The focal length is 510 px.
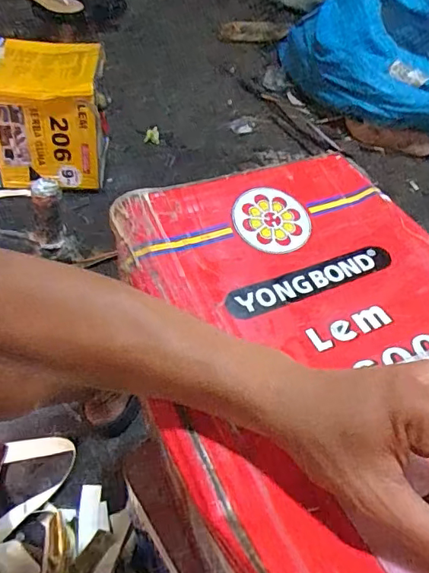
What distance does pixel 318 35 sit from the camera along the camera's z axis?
1.310 metres

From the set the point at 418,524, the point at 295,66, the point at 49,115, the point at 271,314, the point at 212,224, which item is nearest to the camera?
the point at 418,524

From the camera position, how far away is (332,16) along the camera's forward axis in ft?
4.209

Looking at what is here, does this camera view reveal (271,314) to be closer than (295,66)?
Yes

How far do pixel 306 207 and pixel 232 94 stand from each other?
1077 millimetres

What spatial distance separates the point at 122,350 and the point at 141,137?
103.4 centimetres

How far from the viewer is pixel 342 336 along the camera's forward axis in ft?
1.196

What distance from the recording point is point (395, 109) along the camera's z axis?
48.32 inches

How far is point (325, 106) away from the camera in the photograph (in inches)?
53.16

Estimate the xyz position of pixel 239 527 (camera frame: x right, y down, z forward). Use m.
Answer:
(0.013, 0.127, 0.269)

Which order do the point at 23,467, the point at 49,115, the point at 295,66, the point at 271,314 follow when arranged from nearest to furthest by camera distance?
the point at 271,314 < the point at 23,467 < the point at 49,115 < the point at 295,66

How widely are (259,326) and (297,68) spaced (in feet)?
4.003

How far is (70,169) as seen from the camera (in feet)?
3.343

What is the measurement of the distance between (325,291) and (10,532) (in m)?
0.543

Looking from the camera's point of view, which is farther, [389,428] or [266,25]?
[266,25]

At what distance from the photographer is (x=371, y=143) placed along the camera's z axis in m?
1.318

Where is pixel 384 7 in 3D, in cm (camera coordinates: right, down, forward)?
(38.4, -63.0, 115.6)

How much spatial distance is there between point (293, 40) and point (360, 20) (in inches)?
10.77

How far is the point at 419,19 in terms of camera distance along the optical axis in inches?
45.02

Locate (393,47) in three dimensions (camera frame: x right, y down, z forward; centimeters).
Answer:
(41.9, -55.9, 119.8)

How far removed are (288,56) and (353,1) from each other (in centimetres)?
25.7

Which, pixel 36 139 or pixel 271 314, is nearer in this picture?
pixel 271 314

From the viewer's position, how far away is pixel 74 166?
101.4cm
